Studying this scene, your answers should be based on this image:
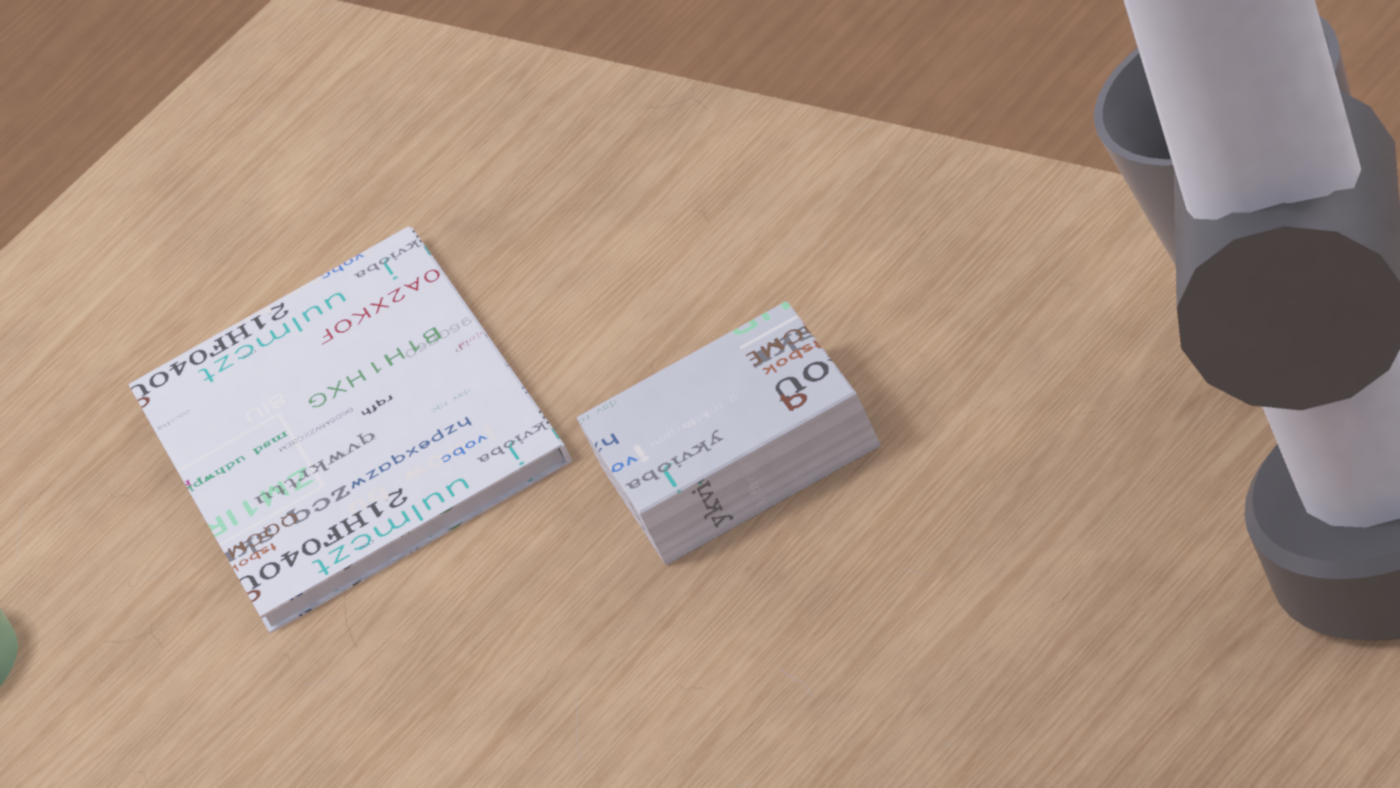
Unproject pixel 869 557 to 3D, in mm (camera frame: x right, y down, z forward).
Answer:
(58, 56, 1862)

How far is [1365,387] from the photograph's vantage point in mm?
1687

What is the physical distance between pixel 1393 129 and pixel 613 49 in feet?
2.158

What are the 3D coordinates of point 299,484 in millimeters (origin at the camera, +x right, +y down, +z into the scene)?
(-149, 34, 2010)

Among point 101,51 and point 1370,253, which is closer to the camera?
point 1370,253

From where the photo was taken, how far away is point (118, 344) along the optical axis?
2149mm

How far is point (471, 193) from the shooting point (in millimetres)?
2136

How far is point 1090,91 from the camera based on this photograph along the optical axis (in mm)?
3564

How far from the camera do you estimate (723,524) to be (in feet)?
6.237

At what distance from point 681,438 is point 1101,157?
162.2 cm

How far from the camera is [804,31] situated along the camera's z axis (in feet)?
12.309

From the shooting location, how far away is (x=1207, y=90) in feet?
5.310

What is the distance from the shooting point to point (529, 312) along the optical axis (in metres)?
2.056

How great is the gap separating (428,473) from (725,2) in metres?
1.865

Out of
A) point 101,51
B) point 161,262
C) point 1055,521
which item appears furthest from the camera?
point 101,51

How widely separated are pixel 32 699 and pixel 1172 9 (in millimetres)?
587

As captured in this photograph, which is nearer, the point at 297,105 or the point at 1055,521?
the point at 1055,521

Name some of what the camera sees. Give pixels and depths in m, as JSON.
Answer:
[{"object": "book", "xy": [346, 427], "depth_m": 2.027}]
